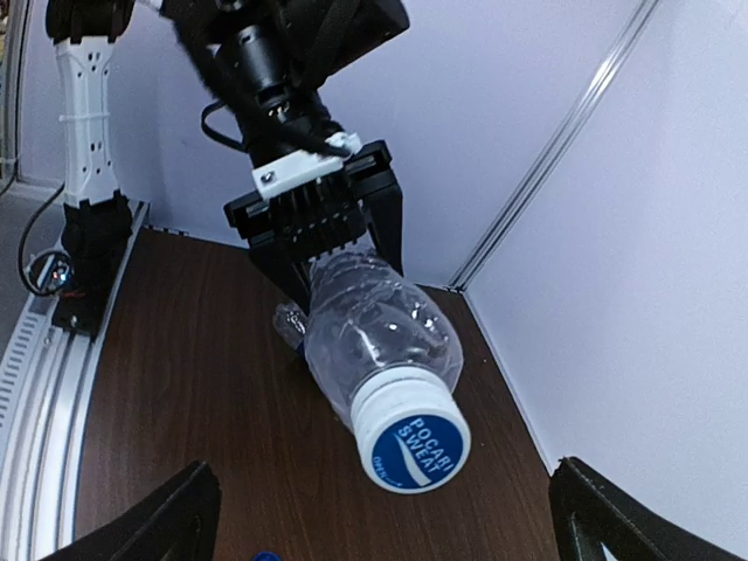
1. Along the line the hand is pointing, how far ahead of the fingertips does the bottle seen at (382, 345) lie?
4 centimetres.
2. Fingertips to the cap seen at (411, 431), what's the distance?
2 centimetres.
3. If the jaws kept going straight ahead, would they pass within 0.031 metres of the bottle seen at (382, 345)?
Yep.
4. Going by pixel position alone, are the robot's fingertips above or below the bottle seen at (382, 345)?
Below.
